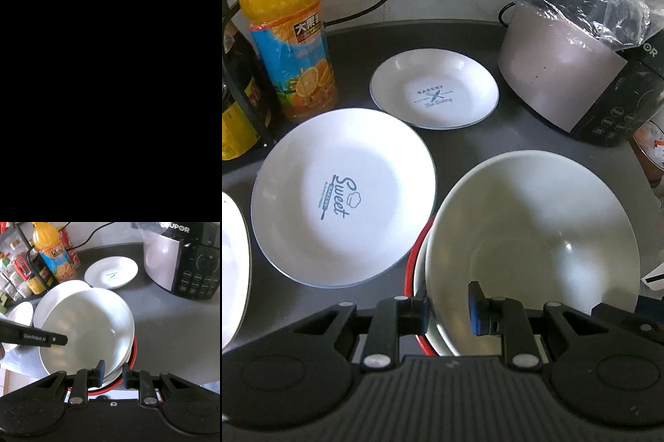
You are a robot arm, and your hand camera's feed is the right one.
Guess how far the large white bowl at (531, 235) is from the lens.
That's 0.194m.
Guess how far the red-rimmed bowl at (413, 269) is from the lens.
That's 0.174m.
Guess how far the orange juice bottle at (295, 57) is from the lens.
That's 0.190m.
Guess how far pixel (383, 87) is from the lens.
That's 0.306m.
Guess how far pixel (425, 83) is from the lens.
That's 0.337m.
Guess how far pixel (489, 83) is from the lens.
That's 0.325m.
